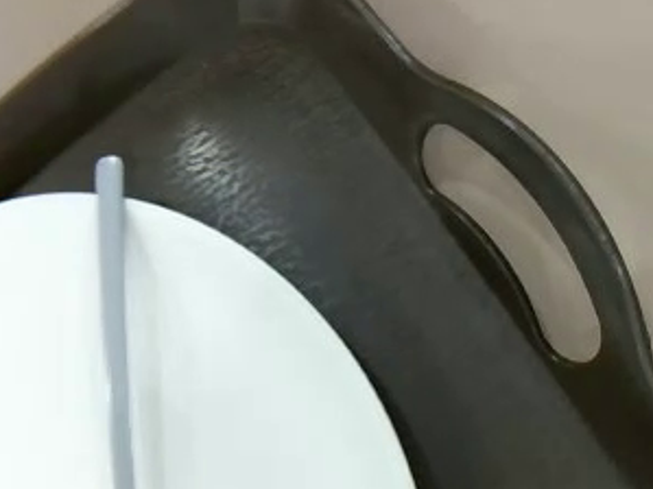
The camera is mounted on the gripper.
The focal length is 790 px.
From this vantage point, how far off is the spot at (529, 359)?
About 0.233 metres

How far away from the viewer does the spot at (608, 431) sit?
About 0.222 metres

Tell me how far into the scene the plate at (260, 483) sits, measured from the camera.
About 0.222 metres

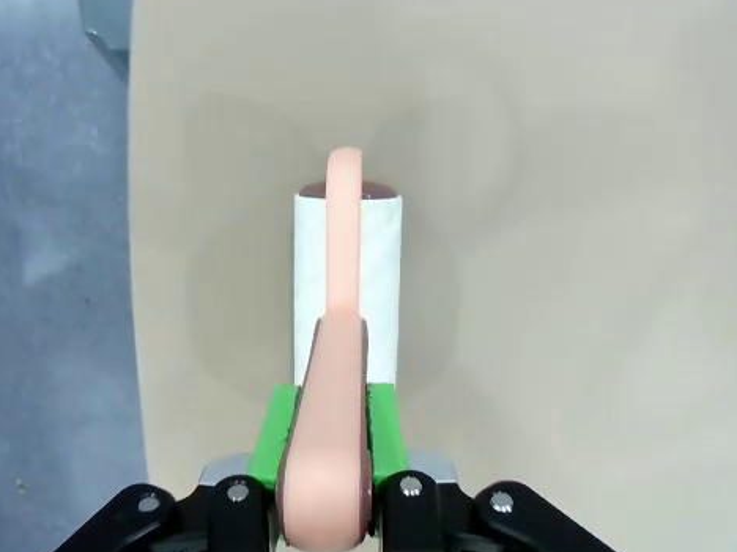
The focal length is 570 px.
From this vantage point, how far off is the lint roller at (348, 274)?
About 0.178 metres

How far away from the viewer does the spot at (43, 269) sit?
About 1.081 metres

Tell me how far into the scene the spot at (229, 340) sits, measured from the camera.
About 0.265 metres

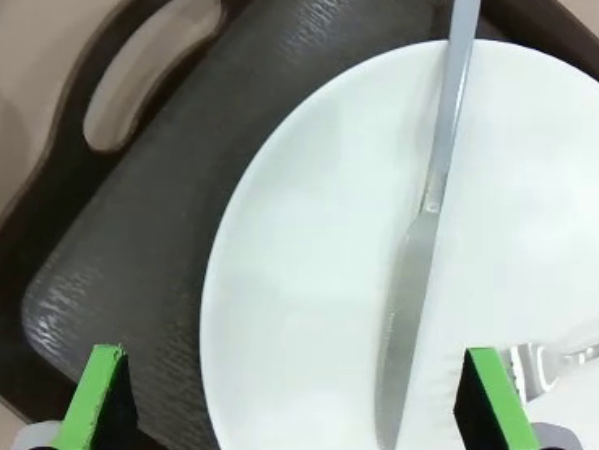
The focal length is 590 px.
From this vantage point, how far off is the knife at (427, 220)?
About 0.244 metres

How far away from the viewer does the spot at (4, 225) sit?
About 0.208 metres

Tell me how far into the scene the spot at (554, 65) sits, measured from the camera.
About 0.251 metres

